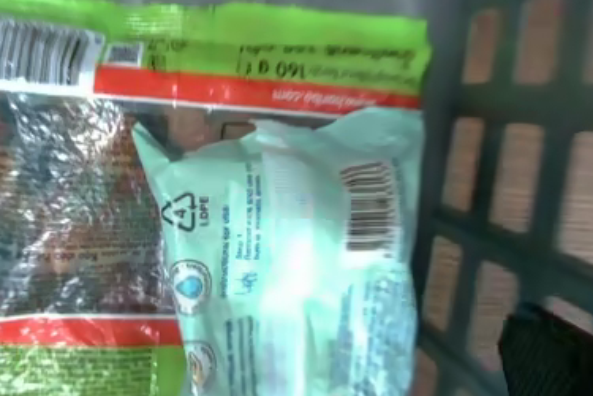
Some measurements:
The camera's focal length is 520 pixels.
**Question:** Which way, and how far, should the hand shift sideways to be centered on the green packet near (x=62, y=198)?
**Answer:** Left by 56 mm.

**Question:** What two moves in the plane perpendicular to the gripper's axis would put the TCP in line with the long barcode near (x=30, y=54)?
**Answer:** Left by 64 mm, up by 31 mm.

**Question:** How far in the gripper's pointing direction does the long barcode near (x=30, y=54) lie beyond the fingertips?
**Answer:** 77 mm.

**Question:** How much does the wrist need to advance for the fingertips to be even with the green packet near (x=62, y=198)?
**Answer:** 62 mm.

